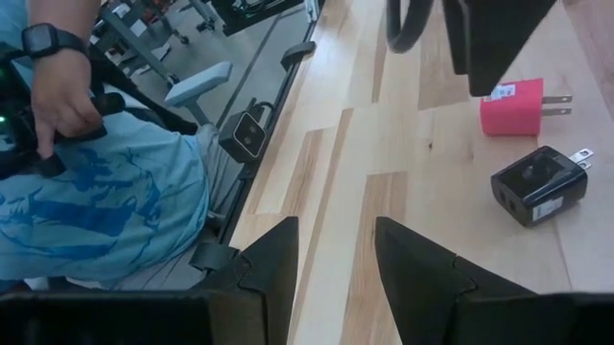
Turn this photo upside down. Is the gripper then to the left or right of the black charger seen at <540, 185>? right
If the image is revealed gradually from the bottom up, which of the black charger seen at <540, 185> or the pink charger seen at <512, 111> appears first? the black charger
